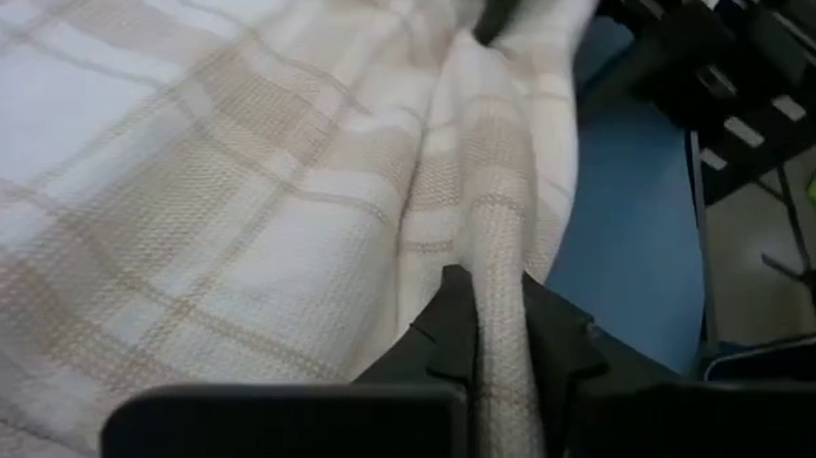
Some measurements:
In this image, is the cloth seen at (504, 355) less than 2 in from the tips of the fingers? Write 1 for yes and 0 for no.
1

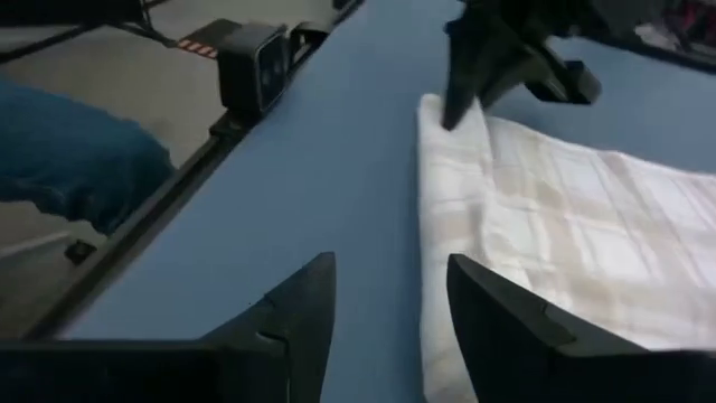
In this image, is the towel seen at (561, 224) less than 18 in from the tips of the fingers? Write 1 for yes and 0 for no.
1

